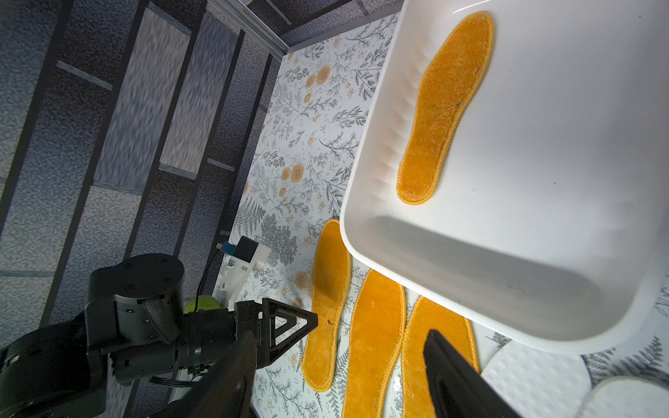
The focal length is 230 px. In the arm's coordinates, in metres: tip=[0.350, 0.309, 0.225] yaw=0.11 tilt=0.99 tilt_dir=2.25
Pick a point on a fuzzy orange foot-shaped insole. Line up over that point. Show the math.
Fuzzy orange foot-shaped insole: at (451, 79)
Spot straight below the gripper: (463, 314)
Offset right in the image ~ 0.027 m, ignoring height (the point only appears left of the landing spot because of the viewpoint)
Offset up in the image ~ 0.263 m
Image right, in the arm's axes = (cos(yaw), sin(yaw)) = (cos(0.11), sin(0.11)) = (0.994, 0.110)
Image up, in the arm's axes = (-sin(yaw), cos(yaw)) = (-0.110, 0.994)
Move = offset right * image right + offset up * image up = 0.027 * (0.994, 0.110) + 0.263 * (-0.110, 0.994) = (-0.002, 0.264) m
Goal = tip + move = (0.350, 0.309) + (-0.002, 0.264) = (0.348, 0.573) m
Length of the move = sqrt((-0.002)**2 + 0.264**2) = 0.264 m
Lined up before moving (within 0.02 m)? 0.264 >= 0.02, so no
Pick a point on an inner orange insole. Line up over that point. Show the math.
Inner orange insole: at (379, 311)
Spot straight below the gripper: (463, 314)
Offset right in the image ~ -0.098 m
Offset up in the image ~ -0.001 m
Image right, in the arm's axes = (cos(yaw), sin(yaw)) = (cos(0.11), sin(0.11)) = (0.994, 0.110)
Image up, in the arm's axes = (-sin(yaw), cos(yaw)) = (-0.110, 0.994)
Move = offset right * image right + offset up * image up = -0.098 * (0.994, 0.110) + (-0.001) * (-0.110, 0.994) = (-0.097, -0.012) m
Goal = tip + move = (0.350, 0.309) + (-0.097, -0.012) = (0.253, 0.297) m
Length of the move = sqrt((-0.097)**2 + (-0.012)**2) = 0.098 m
Lined up before moving (within 0.02 m)? 0.098 >= 0.02, so no
